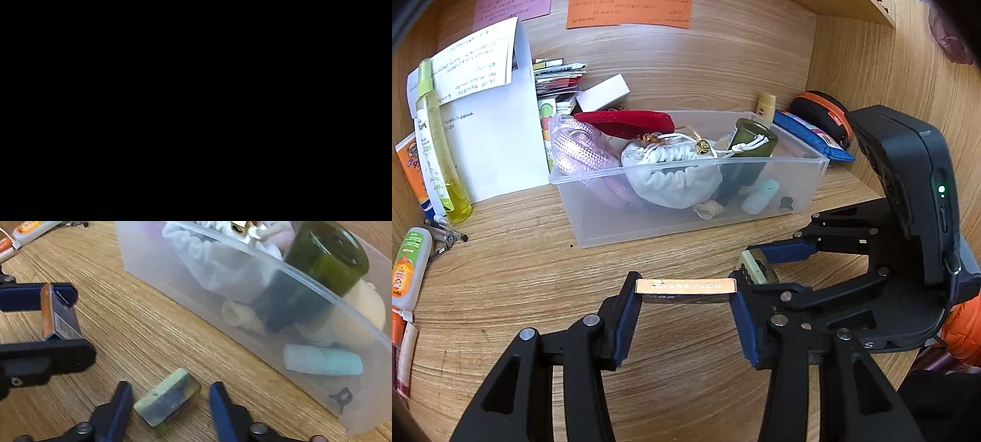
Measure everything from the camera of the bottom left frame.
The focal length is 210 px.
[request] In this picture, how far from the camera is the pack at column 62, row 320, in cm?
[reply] 9.6 cm
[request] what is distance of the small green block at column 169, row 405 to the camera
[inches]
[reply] 3.9 in
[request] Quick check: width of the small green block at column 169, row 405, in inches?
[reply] 0.7 in
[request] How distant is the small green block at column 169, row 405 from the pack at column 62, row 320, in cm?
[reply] 6.8 cm
